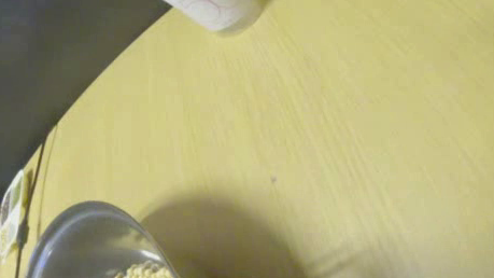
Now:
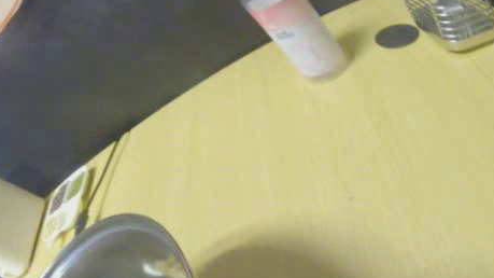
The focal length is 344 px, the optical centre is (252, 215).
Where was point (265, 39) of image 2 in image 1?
[161, 2]
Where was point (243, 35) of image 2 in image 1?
[145, 3]
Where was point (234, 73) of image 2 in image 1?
[143, 43]
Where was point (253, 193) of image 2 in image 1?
[168, 183]
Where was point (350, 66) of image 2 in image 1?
[264, 10]
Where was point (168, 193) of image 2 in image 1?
[92, 192]
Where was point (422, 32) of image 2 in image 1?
out of view
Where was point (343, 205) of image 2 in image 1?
[267, 189]
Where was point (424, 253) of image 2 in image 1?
[374, 249]
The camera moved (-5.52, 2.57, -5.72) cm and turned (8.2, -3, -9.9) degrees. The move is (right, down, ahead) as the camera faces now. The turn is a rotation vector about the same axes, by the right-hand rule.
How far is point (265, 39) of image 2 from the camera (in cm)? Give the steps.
Match in image 1: (161, 2)
Lens distortion: too large to triangulate
Depth by eye ≈ 48.6 cm
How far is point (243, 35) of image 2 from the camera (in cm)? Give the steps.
Match in image 1: (145, 3)
Lens distortion: too large to triangulate
Depth by eye ≈ 47.2 cm
